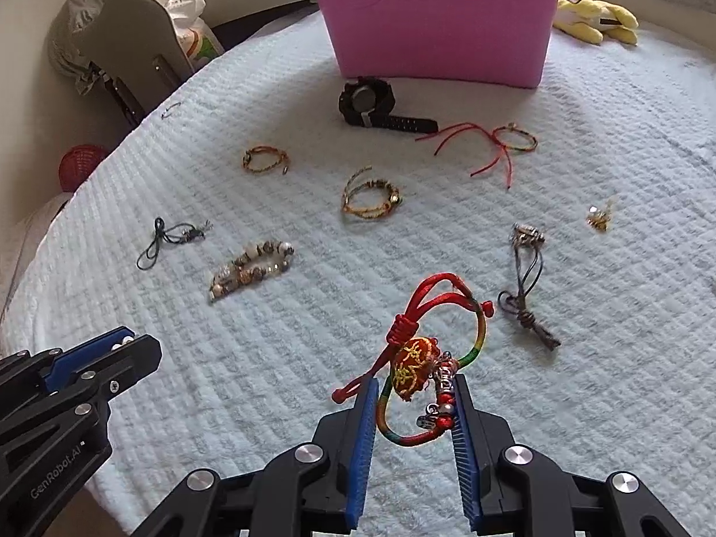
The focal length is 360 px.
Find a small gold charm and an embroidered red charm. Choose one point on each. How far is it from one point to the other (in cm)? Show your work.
Small gold charm: at (599, 214), depth ≈ 27.8 cm
Embroidered red charm: at (412, 369), depth ≈ 11.5 cm
Difference in the image plane ≈ 19.7 cm
Depth difference = 27.8 − 11.5 = 16.3 cm
Total distance = √(difference in the image plane² + depth difference²) = √(19.7² + 16.3²) = 25.6 cm
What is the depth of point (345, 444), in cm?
7.9
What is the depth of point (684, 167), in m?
0.316
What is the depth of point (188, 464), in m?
0.197
